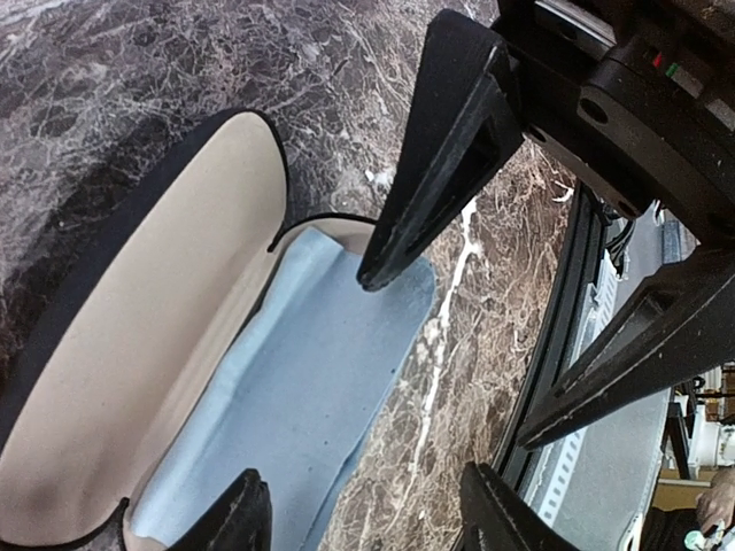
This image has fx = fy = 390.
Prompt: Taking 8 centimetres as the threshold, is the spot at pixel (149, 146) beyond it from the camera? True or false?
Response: true

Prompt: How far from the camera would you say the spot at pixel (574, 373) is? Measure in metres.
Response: Close to 0.102 metres.

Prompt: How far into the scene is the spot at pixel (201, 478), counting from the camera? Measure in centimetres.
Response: About 11.9 centimetres from the camera.

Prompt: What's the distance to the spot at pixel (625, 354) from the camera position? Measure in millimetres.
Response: Close to 78 millimetres.

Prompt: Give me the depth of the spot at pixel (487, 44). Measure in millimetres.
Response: It's about 75 millimetres away.

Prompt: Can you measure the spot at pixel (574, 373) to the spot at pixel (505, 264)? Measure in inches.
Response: approx 6.4 inches

